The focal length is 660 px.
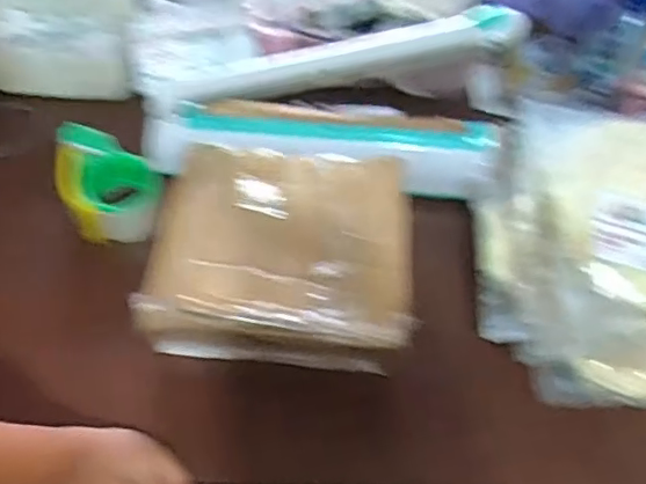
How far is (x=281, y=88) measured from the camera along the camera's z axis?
0.779 meters

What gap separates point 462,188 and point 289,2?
340 millimetres

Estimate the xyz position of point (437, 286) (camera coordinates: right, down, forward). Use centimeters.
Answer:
(11.8, 4.6, 68.2)

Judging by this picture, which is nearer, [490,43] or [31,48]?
[490,43]

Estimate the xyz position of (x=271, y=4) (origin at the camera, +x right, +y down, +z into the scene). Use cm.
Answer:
(-6.5, -30.5, 85.0)

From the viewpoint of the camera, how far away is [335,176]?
2.300 feet

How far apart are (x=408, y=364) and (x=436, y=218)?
166 millimetres

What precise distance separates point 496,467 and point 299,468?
0.197 m

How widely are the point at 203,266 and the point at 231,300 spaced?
5.4 cm

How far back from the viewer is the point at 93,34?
33.49 inches

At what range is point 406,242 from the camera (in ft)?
2.135

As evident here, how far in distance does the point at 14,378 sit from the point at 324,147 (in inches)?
15.42

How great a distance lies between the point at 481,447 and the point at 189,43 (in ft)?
1.875

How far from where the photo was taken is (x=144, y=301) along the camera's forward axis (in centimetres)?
58.9

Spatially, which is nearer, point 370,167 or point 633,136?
point 633,136

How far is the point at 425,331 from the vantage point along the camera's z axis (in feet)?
2.152

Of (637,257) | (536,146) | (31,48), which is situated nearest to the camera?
(637,257)

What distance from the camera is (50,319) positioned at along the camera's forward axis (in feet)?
2.192

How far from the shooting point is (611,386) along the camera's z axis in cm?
63.2

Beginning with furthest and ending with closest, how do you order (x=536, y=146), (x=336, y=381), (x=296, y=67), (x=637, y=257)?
(x=296, y=67), (x=336, y=381), (x=536, y=146), (x=637, y=257)

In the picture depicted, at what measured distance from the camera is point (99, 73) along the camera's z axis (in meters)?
0.863

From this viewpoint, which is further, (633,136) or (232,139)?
(232,139)

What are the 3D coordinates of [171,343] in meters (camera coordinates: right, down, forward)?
(-0.148, 0.099, 0.641)
